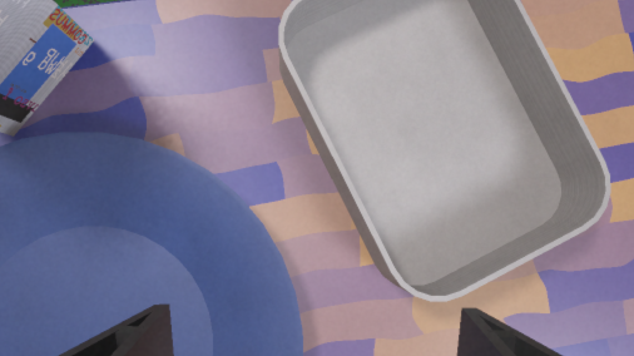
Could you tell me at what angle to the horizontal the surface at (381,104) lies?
0°.
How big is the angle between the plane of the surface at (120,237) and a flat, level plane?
0°.
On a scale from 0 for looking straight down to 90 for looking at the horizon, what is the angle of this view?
7°.
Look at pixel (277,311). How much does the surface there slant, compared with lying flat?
21°.
